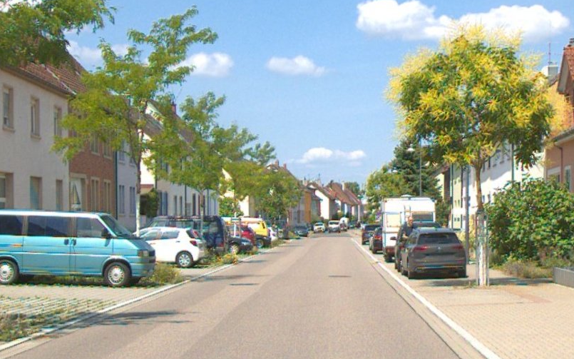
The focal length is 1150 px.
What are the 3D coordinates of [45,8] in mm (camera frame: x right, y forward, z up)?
(-3755, 18276, 2528)

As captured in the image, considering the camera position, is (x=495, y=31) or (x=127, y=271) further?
(x=127, y=271)

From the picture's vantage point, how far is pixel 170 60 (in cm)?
3283

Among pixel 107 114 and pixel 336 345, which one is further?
pixel 107 114

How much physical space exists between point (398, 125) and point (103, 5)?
1134cm

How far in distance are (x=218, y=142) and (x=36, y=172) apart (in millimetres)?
7625

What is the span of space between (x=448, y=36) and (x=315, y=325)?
12626 mm

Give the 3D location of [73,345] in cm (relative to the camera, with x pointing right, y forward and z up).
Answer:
(-298, 1623, -221)

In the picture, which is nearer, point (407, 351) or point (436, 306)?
point (407, 351)

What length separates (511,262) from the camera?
3489 centimetres

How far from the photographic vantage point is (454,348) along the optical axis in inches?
583

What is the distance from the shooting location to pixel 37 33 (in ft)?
59.4

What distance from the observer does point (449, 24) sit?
28.6 m

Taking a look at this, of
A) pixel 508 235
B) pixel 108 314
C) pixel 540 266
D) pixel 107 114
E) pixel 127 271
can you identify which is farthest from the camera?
pixel 508 235

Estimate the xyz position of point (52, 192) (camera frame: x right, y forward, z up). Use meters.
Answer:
(-10.11, 50.42, -0.55)

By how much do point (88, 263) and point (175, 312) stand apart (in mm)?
8895

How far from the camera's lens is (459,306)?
2198 centimetres

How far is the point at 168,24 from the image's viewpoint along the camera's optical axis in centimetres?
3427

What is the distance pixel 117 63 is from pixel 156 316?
45.3 ft

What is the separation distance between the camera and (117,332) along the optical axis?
59.0 feet

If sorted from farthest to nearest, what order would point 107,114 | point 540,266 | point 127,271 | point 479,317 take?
point 540,266 → point 107,114 → point 127,271 → point 479,317

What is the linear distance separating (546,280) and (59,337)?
15.5 m

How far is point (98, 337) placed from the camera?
57.5 feet
